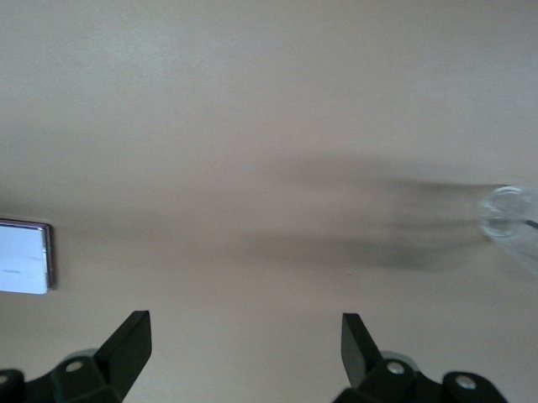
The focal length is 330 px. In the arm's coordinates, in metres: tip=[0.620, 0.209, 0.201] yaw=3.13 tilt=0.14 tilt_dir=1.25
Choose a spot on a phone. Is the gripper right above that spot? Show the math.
Phone: pixel (27, 268)
Going straight down, the gripper lands at: (267, 211)
Error right in the image ≈ -0.278 m
Error up in the image ≈ -0.065 m
Image right, in the arm's axes = (cos(yaw), sin(yaw)) = (cos(3.13), sin(3.13)) = (-1.000, 0.012)
Image up, in the arm's axes = (-sin(yaw), cos(yaw)) = (-0.012, -1.000)
Move = error right * image right + error up * image up = -0.278 * (-1.000, 0.012) + (-0.065) * (-0.012, -1.000) = (0.279, 0.062) m
Goal = tip + move = (0.620, 0.209) + (0.279, 0.062) = (0.899, 0.271) m
Distance to move = sqrt(0.279^2 + 0.062^2) = 0.286 m
Lined up (within 0.02 m)? 0.286 >= 0.02, so no
